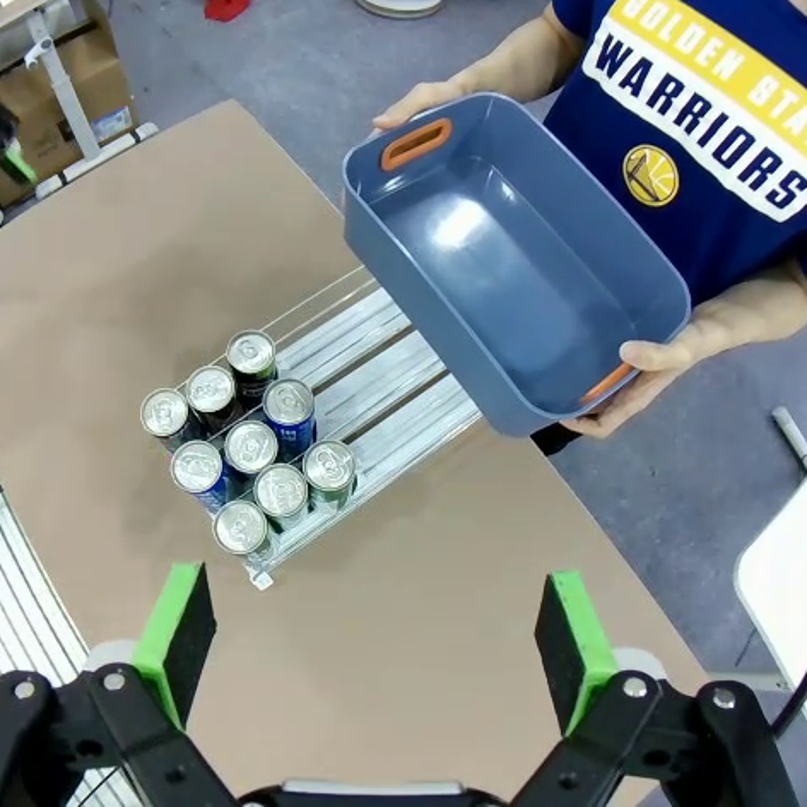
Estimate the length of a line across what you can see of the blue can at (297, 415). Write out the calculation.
Physical span ~ 4.6 cm
Endpoints: (271, 426), (313, 409)
Span in the image = sqrt((313 - 271)**2 + (426 - 409)**2) = 45 px
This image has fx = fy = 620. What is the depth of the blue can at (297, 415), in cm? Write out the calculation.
Depth = focal length * physical span / span in the image = 620 * 4.6 / 45 = 63.4 cm
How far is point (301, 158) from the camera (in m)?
1.95
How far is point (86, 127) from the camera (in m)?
1.67
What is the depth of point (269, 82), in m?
2.05
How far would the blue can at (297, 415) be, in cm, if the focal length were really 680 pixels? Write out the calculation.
Depth = focal length * physical span / span in the image = 680 * 4.6 / 45 = 69.5 cm
